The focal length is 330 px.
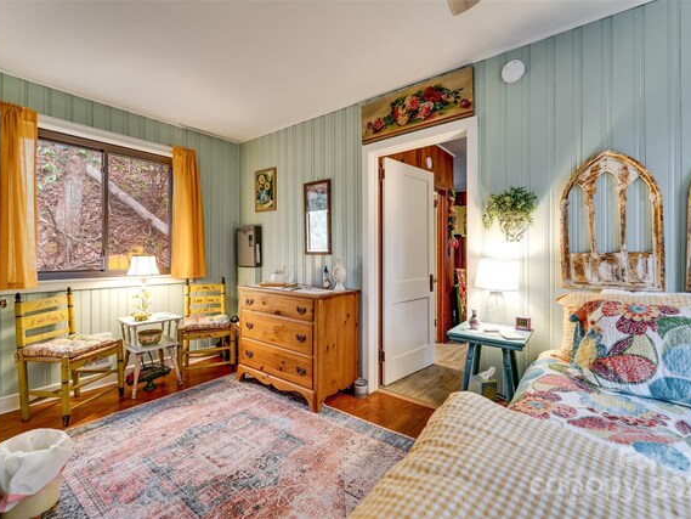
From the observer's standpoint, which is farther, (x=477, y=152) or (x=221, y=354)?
(x=221, y=354)

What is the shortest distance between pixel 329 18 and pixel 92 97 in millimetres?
2400

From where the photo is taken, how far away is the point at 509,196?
86.0 inches

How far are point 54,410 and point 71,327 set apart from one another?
65 cm

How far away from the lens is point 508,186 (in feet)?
7.36

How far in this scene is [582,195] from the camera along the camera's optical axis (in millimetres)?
1961

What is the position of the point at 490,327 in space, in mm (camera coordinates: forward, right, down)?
(2204, 996, 467)

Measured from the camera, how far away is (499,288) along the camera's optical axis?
205 cm

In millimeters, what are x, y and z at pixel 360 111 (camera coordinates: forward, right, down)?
(3065, 144, -1394)

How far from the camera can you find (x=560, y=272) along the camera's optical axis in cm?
205

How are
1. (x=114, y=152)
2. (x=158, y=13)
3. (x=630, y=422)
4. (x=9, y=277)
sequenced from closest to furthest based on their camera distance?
(x=630, y=422) → (x=158, y=13) → (x=9, y=277) → (x=114, y=152)

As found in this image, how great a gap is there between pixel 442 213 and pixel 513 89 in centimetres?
228

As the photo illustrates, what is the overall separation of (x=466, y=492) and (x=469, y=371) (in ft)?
5.15

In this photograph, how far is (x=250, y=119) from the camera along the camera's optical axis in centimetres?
349

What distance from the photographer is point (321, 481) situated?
1803 millimetres

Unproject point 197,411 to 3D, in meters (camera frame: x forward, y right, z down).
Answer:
(2.63, -1.17, 1.21)

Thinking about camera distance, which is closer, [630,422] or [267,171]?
[630,422]

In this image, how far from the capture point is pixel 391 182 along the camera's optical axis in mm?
3117

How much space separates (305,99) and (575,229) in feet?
8.01

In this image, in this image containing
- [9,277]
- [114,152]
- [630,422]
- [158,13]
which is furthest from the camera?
[114,152]

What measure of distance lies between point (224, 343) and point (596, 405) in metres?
3.50

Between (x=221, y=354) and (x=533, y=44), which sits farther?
(x=221, y=354)

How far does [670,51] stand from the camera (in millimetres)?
1718
